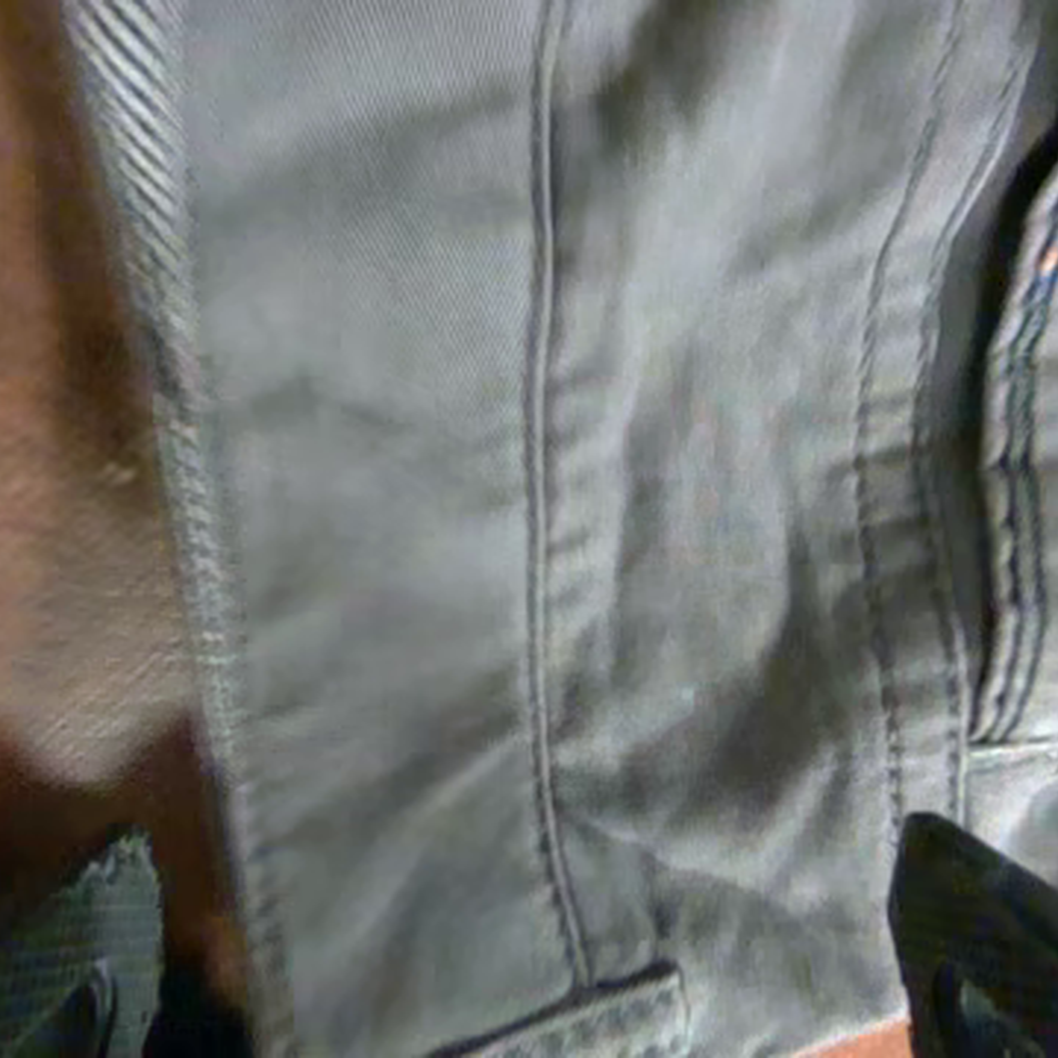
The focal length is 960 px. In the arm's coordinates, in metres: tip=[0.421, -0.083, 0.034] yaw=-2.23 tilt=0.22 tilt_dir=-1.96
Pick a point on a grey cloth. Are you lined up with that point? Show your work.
Grey cloth: at (812, 368)
Spot straight below the gripper: (464, 669)
Offset right in the picture ≈ 0.049 m
Offset up in the picture ≈ 0.038 m
Picture right, in the arm's axes = (cos(yaw), sin(yaw)) = (cos(-2.23), sin(-2.23)) = (-0.612, -0.790)
Picture up, in the arm's axes = (-sin(yaw), cos(yaw)) = (0.790, -0.612)
Move = offset right × picture right + offset up × picture up = 0.049 × (-0.612, -0.790) + 0.038 × (0.790, -0.612) = (0.000, -0.062) m
Target = tip + move = (0.421, -0.083) + (0.000, -0.062) = (0.421, -0.145) m
Distance to move = √(0.000² + (-0.062)²) = 0.062 m
Lined up (within 0.02 m)? 0.062 ≥ 0.02, so no
